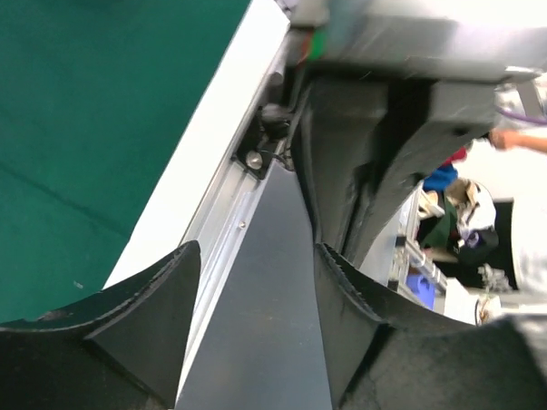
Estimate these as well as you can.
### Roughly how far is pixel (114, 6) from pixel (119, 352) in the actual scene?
The distance from pixel (114, 6) to pixel (119, 352) is 494 millimeters.

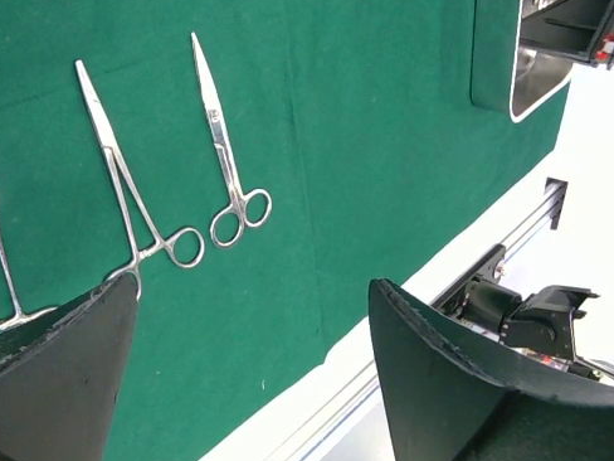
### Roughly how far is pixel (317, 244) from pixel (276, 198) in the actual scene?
The distance from pixel (317, 244) to pixel (276, 198) is 72 millimeters.

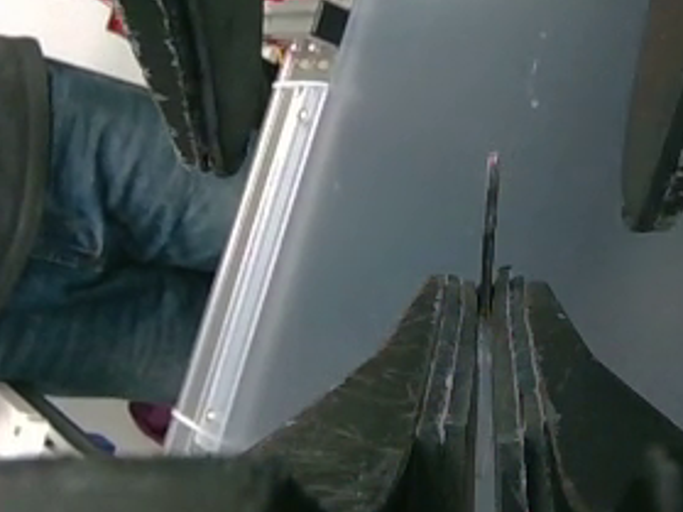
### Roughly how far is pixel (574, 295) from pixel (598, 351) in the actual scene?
The distance from pixel (574, 295) to pixel (598, 351) is 36 millimeters.

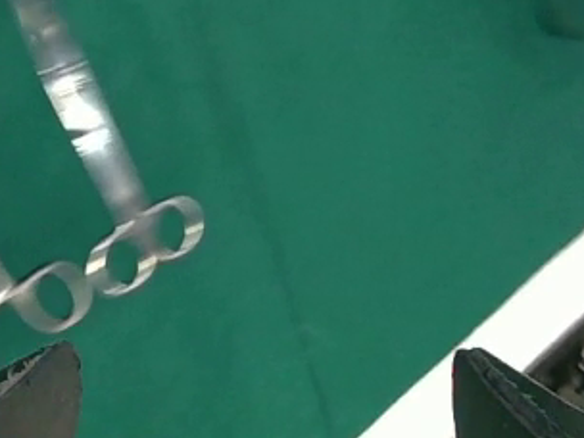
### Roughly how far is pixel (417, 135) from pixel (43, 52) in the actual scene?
The distance from pixel (417, 135) to pixel (43, 52) is 218 millimeters.

